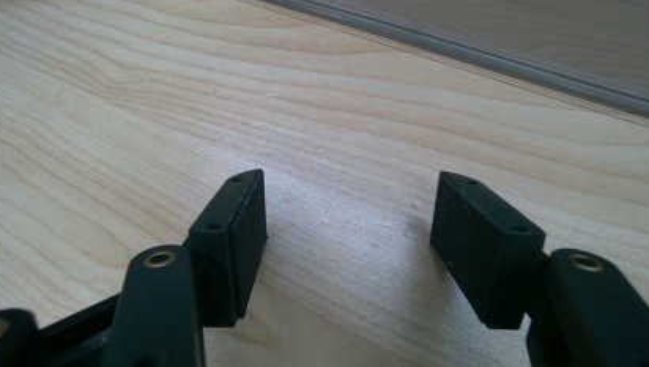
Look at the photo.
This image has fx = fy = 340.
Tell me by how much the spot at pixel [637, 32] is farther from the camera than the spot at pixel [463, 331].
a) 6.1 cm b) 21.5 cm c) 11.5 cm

a) 6.1 cm

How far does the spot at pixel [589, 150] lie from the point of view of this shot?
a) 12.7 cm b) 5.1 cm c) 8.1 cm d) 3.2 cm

a) 12.7 cm

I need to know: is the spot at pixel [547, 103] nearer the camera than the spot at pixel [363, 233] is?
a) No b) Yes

a) No

